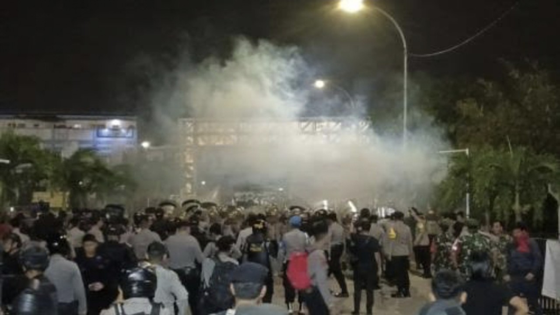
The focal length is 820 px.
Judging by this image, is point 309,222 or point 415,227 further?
point 415,227

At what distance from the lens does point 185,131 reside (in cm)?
3788

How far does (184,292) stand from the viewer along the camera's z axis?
293 inches

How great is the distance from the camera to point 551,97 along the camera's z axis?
25750mm

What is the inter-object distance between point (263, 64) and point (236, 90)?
5.44ft

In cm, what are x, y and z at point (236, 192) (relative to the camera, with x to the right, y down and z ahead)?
(-214, 175, 4047)

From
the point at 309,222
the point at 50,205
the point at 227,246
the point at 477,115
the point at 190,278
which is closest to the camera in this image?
the point at 227,246

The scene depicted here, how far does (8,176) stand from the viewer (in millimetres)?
39938

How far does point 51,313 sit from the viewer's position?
470 centimetres

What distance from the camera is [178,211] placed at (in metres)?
23.6

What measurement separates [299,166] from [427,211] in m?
15.7

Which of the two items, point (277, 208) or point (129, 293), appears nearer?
point (129, 293)

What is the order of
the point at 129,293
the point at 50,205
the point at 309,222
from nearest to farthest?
the point at 129,293, the point at 309,222, the point at 50,205

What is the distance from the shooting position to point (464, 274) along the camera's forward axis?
7.81m

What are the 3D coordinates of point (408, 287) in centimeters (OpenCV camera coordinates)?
(252, 254, 1602)

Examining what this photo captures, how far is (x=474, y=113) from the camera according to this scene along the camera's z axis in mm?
29109

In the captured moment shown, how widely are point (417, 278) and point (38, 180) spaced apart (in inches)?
1084

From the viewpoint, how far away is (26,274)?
6629 mm

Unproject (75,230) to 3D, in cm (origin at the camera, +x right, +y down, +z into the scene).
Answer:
(-349, 124, 1391)

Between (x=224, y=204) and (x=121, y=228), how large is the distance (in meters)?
27.2

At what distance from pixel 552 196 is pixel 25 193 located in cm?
2789

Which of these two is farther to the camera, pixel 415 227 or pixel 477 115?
pixel 477 115

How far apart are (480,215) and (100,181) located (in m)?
26.4
